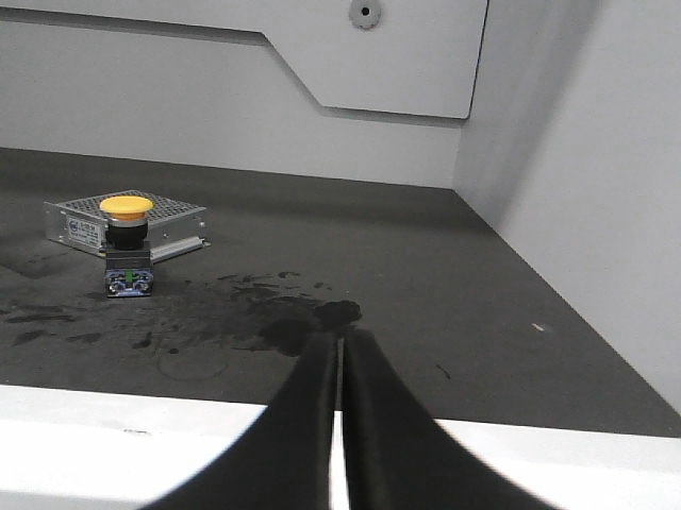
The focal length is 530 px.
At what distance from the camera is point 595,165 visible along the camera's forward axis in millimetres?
488

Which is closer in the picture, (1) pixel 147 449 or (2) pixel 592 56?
(1) pixel 147 449

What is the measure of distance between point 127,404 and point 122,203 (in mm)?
195

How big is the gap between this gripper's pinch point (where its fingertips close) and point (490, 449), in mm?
167

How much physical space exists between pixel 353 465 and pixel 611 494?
20.0cm

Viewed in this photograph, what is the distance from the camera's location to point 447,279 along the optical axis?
1.741ft

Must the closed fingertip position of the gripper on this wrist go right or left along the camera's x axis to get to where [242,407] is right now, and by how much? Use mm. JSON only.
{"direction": "left", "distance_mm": 50}

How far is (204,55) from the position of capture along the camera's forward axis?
36.14 inches

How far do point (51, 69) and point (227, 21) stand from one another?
0.326 m

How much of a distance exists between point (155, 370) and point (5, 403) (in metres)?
0.089

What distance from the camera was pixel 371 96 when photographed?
0.927 m

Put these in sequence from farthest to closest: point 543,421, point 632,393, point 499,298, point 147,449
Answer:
point 499,298
point 632,393
point 543,421
point 147,449

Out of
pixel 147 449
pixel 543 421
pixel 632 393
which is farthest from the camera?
pixel 632 393

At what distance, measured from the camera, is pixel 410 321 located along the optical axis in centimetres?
43.4

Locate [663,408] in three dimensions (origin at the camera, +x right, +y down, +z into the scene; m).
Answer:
(0.209, 0.112, 0.346)

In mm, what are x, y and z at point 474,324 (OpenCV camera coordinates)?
(110, 72, 438)

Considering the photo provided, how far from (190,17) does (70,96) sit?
10.46 inches

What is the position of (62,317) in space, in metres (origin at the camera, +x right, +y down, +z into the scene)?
(-0.203, 0.058, 0.386)

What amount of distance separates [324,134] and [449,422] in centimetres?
75.1

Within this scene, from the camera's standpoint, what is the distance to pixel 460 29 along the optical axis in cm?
89.1

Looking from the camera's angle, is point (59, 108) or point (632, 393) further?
point (59, 108)

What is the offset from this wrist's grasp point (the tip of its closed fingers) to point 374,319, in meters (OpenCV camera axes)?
(0.027, 0.037, 0.312)

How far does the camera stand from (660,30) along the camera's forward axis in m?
0.417

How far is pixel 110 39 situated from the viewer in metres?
0.911

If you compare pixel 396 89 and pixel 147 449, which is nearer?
pixel 147 449

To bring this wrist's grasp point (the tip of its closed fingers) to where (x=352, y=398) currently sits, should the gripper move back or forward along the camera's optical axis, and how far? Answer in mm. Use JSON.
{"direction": "back", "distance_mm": 28}

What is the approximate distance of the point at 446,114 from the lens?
3.083 feet
